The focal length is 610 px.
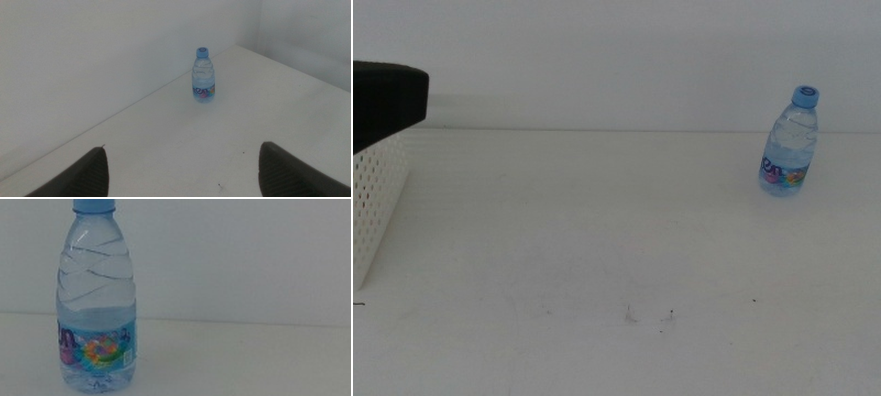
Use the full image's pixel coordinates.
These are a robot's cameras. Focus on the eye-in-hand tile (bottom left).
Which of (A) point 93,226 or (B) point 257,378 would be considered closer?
(A) point 93,226

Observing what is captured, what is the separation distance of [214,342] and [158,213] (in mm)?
137

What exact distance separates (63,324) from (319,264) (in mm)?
274

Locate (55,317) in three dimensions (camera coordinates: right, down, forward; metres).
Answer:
(-0.127, 0.021, 0.640)

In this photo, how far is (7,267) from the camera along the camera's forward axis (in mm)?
640

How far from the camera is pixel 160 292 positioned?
25.23 inches

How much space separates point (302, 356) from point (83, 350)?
222 millimetres

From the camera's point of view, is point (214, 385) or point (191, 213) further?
point (191, 213)

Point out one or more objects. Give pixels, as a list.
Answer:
- water bottle (97, 294)

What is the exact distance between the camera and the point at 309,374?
0.555m

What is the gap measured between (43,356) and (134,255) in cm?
14.0

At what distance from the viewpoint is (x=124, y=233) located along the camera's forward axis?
24.25 inches

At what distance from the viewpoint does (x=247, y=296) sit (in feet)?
2.095

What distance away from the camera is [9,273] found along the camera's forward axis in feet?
2.109

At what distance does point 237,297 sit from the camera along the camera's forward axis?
0.640m

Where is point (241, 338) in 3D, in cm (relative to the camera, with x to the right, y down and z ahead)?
(6.5, 4.1, 61.8)

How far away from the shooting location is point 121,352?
48.8 centimetres

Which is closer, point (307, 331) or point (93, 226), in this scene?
point (93, 226)
